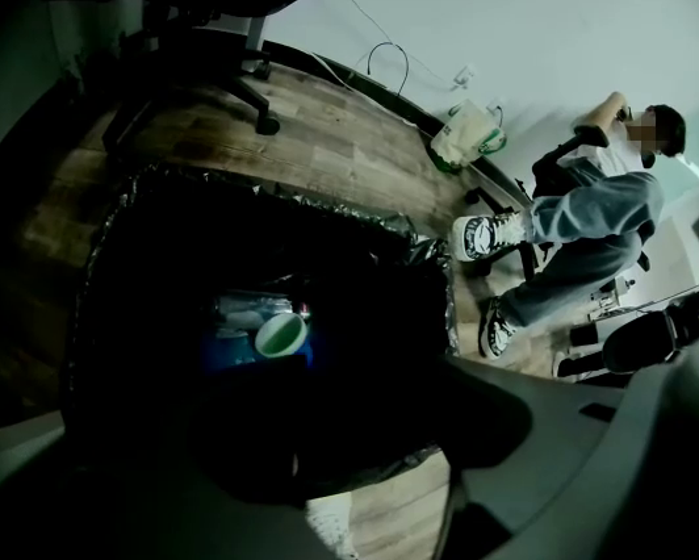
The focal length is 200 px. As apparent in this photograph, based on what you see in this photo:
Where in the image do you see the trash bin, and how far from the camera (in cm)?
(388, 234), 15.8 cm

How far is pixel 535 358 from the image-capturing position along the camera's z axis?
2.519 feet

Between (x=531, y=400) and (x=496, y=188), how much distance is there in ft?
5.566

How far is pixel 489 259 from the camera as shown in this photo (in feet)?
2.203

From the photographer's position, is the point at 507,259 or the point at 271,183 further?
the point at 507,259

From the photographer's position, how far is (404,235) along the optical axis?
160mm

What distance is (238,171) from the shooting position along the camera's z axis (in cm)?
41.0

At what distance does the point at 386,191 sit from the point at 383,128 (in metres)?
0.387

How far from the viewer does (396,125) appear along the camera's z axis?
774mm

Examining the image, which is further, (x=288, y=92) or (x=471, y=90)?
(x=471, y=90)

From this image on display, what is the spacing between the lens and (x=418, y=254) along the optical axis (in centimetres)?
17.1

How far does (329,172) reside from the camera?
0.522 m

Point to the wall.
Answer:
(526,29)

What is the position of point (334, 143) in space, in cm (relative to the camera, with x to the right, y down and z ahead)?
(-5.7, -44.2, 56.2)

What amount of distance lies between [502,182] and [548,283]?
1198 millimetres

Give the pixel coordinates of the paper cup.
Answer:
(283, 337)

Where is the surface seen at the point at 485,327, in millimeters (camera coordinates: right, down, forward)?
(475, 180, 607)

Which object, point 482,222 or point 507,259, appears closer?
point 482,222

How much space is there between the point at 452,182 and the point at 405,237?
94.0cm

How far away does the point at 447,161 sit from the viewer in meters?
0.766
